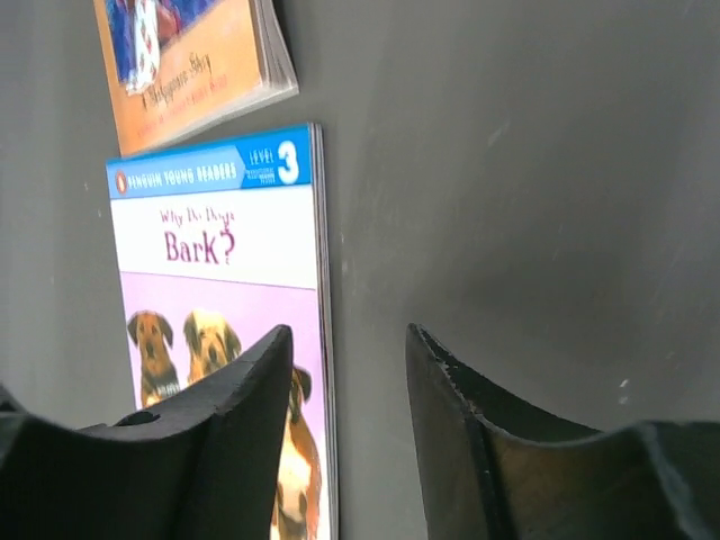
Looking through the camera, the surface at 77,412 is about 13 inches away.
Looking through the camera, the surface at 487,153 is about 6 inches away.
Looking through the camera, the surface at 700,21 is about 4 inches away.
Looking through the camera, the surface at 102,118 is about 10 inches away.
Looking through the camera, the surface at 244,377 is about 4 inches away.
